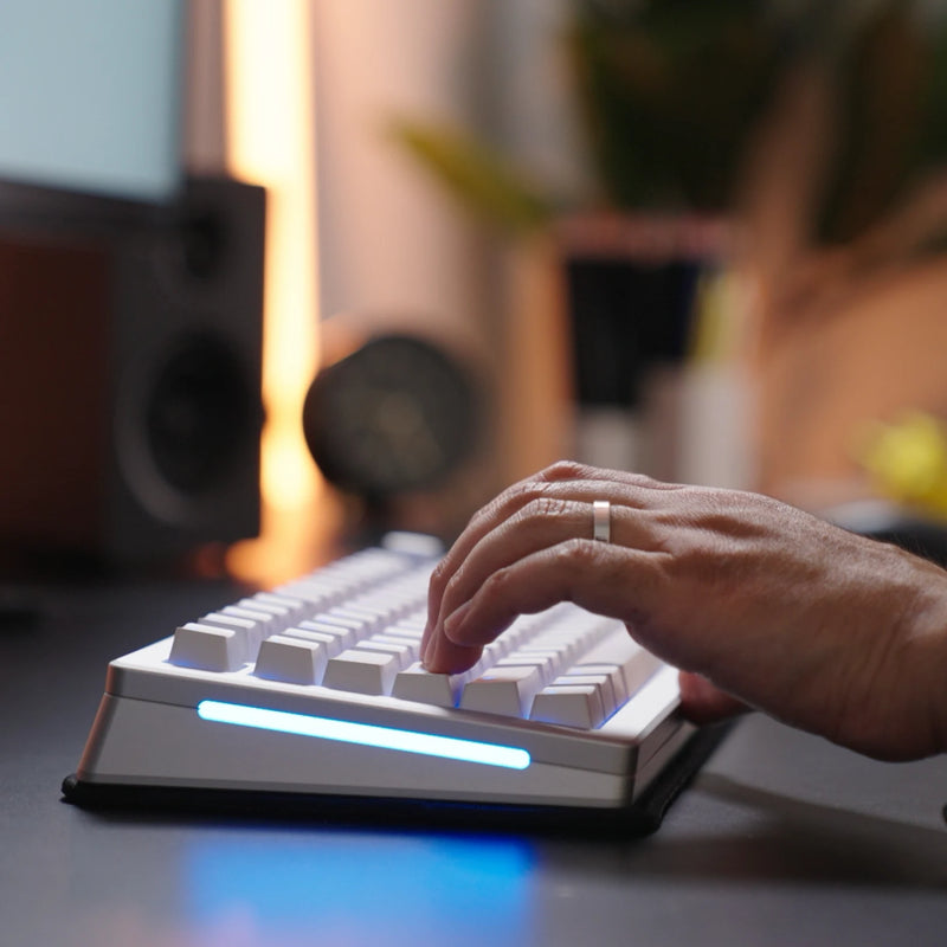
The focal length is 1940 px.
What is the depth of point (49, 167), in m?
0.794
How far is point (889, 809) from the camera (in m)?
0.514
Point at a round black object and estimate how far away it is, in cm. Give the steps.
Position in the image: (391, 418)
Endpoints: (310, 446), (474, 387)
Size in pixels = sqrt((474 - 310)^2 + (446 - 387)^2) = 174 px
Real size ≈ 9.9 cm
Depth = focal length * real size / size in pixels = 1940 * 9.9 / 174 = 110.4 cm
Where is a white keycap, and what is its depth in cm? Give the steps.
Position in the image: (503, 691)
Endpoints: (461, 701), (541, 682)
Size in pixels = sqrt((541 - 461)^2 + (701 - 682)^2) = 82 px
Real size ≈ 2.1 cm
Depth = focal length * real size / size in pixels = 1940 * 2.1 / 82 = 49.7 cm
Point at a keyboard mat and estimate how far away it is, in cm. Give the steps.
Position in the image: (408, 810)
Endpoints: (68, 800), (693, 777)
Size in pixels = sqrt((693 - 68)^2 + (800 - 777)^2) = 625 px
Real size ≈ 15.7 cm
Depth = focal length * real size / size in pixels = 1940 * 15.7 / 625 = 48.7 cm
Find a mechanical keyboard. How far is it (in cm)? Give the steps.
Position in the image: (381, 710)
Endpoints: (102, 701), (699, 734)
Size in pixels = sqrt((699 - 102)^2 + (734 - 701)^2) = 598 px
Real size ≈ 15.2 cm
Depth = focal length * real size / size in pixels = 1940 * 15.2 / 598 = 49.3 cm
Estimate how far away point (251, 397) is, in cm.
96.5
